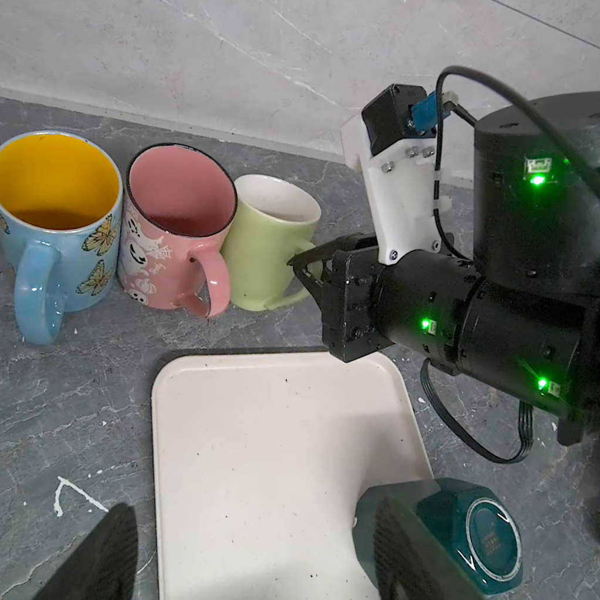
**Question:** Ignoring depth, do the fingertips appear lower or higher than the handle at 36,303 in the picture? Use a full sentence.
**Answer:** In the picture, the fingertips appear lower than the handle at 36,303.

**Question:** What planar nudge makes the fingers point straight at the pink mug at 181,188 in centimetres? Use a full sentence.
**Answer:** To center the pink mug at 181,188 on the tool axis, the gripper moves 6.6 cm left and 1.5 cm up.

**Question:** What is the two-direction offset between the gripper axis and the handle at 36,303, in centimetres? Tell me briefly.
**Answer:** Shift 14.2 cm left and 2.7 cm down.

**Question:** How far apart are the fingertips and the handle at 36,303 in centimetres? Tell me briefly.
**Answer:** The handle at 36,303 sits 22.0 cm from the gripper's fingertips.

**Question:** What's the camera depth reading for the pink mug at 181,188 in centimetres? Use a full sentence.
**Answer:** The camera sees the pink mug at 181,188 at a depth of 34.8 cm.

